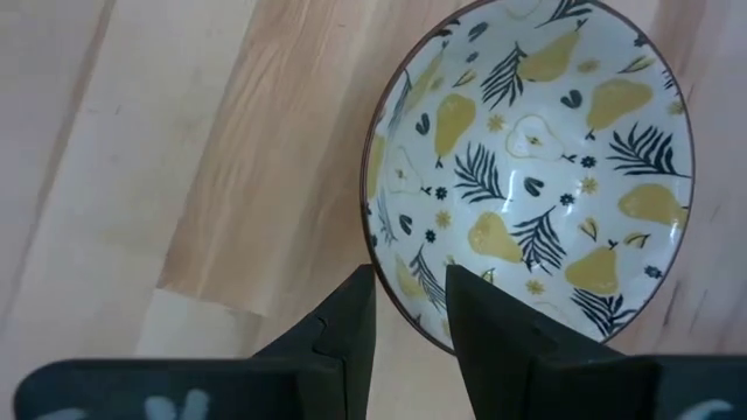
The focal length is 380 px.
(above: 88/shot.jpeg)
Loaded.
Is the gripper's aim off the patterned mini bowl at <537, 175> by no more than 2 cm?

No.

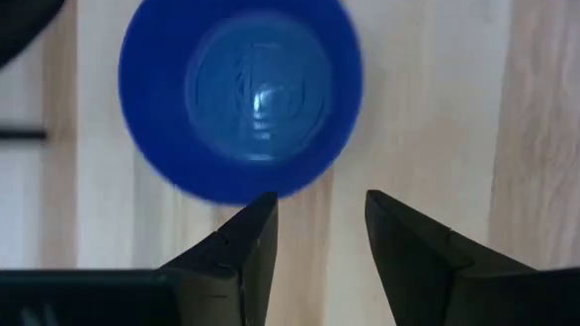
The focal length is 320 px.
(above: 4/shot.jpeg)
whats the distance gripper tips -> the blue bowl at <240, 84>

11.4 cm.

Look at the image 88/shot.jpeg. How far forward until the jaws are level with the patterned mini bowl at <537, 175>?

5.4 cm.

